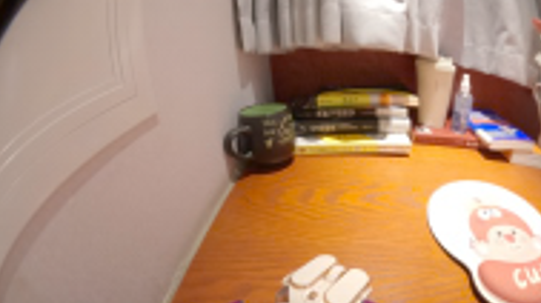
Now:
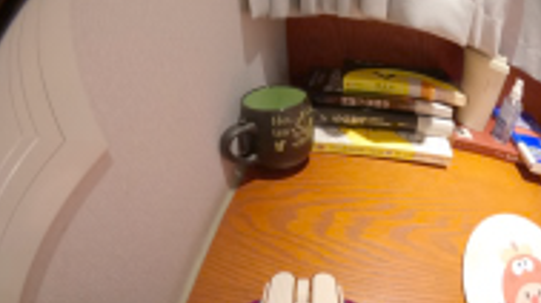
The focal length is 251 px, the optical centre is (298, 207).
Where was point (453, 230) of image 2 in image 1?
[416, 193]
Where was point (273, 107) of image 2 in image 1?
[262, 113]
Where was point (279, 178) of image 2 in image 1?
[269, 172]
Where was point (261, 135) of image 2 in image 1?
[255, 135]
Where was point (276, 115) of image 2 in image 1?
[265, 119]
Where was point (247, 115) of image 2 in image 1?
[243, 122]
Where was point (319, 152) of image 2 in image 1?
[301, 155]
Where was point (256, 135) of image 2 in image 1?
[250, 136]
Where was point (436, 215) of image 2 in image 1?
[400, 185]
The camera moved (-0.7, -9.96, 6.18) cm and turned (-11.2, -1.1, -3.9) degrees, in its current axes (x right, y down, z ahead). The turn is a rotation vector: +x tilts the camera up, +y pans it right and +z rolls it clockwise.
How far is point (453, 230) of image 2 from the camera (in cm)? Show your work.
Match in image 1: (416, 193)
Lens distortion: too large to triangulate
Estimated depth: about 25.6 cm
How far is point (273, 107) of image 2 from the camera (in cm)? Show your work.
Match in image 1: (262, 113)
Lens distortion: too large to triangulate
Estimated depth: about 26.0 cm
